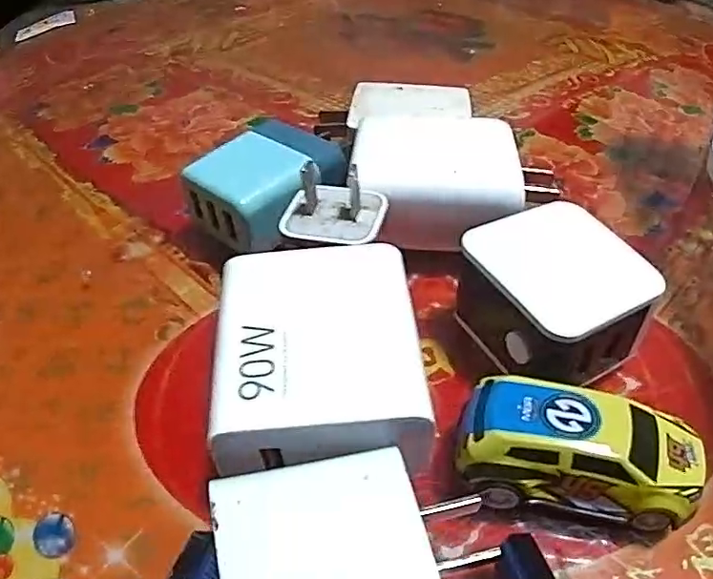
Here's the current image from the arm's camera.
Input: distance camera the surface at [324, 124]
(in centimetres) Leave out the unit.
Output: 24.6
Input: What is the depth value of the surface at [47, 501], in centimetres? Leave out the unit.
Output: 14.1
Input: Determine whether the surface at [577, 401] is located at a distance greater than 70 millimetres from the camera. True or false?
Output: true
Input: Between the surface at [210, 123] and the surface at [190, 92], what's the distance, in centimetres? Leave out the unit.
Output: 5.2
